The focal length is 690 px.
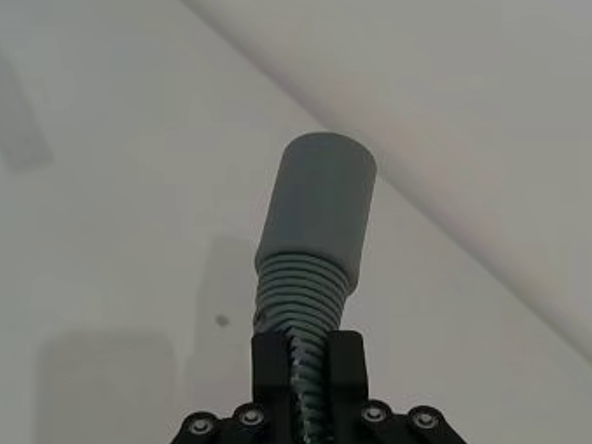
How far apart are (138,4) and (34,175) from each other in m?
0.161

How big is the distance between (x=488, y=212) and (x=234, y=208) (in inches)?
5.98

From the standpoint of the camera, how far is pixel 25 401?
248 mm

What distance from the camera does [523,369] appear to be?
13.57 inches

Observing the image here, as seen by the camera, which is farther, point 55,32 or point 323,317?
point 55,32

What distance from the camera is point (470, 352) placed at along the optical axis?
13.41 inches

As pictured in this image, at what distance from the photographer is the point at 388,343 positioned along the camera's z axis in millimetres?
325

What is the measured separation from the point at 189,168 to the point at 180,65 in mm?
83

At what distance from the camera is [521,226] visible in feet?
1.293

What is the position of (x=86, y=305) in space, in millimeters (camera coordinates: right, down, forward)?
(-88, 35, 286)

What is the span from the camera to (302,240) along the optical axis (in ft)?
0.556

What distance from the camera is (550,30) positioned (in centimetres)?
34.6

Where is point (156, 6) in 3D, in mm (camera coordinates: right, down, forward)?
(-88, -135, 437)

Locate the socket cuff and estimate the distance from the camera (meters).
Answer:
(320, 198), 0.175 meters

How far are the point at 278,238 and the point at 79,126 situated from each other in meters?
0.214

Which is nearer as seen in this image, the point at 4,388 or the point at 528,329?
the point at 4,388

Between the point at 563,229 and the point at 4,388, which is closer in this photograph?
the point at 4,388

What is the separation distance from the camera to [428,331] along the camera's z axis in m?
0.339
